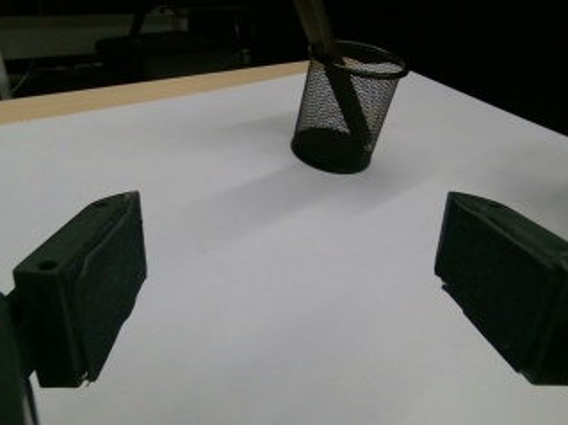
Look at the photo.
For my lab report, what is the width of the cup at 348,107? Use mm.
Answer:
75 millimeters
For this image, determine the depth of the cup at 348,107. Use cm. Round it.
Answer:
33 centimeters
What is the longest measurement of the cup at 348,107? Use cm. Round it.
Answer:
13 centimeters
